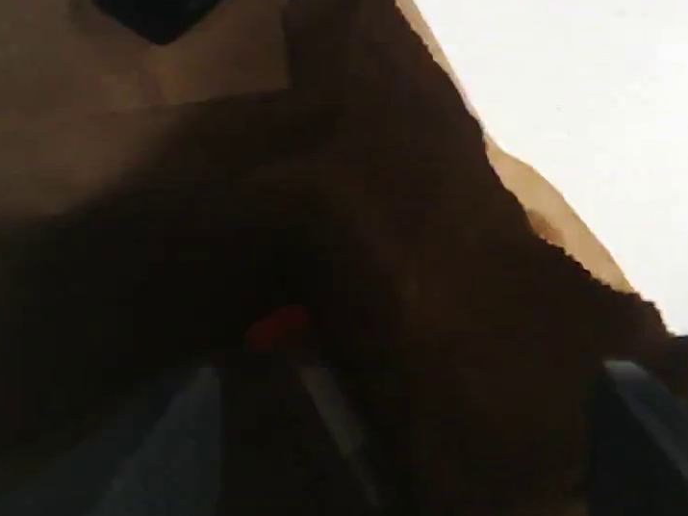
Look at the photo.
How far does the camera sit from the spot at pixel (534, 52)? Round it. 61 cm.
Note to self: check how much farther the spot at pixel (669, 89) is from the camera than the spot at pixel (333, 101). Round it. 33 cm.
dist the spot at pixel (333, 101) to the spot at pixel (534, 52)? Round it. 38 cm.
Out of the spot at pixel (499, 92) and the spot at pixel (396, 13), which one is the farther away? The spot at pixel (499, 92).
Estimate depth: the spot at pixel (179, 494). Round it. 10 cm.
Would the spot at pixel (544, 38) be more than 50 cm from the camera in this shot? Yes or no? Yes.
Q: distance between the spot at pixel (669, 89) and the spot at pixel (396, 13)? Round it. 43 cm.
